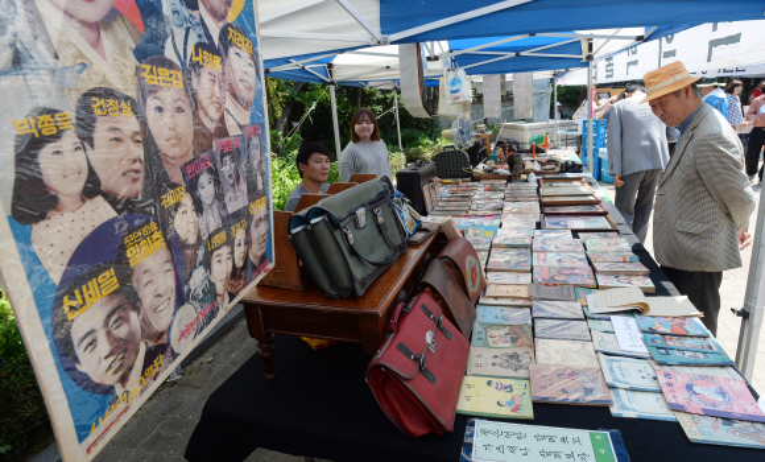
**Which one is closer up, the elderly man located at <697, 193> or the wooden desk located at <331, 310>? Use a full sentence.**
Of the elderly man located at <697, 193> and the wooden desk located at <331, 310>, the lower depth value goes to the wooden desk.

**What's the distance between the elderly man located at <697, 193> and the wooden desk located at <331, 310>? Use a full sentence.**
The elderly man located at <697, 193> and the wooden desk located at <331, 310> are 1525 mm apart.

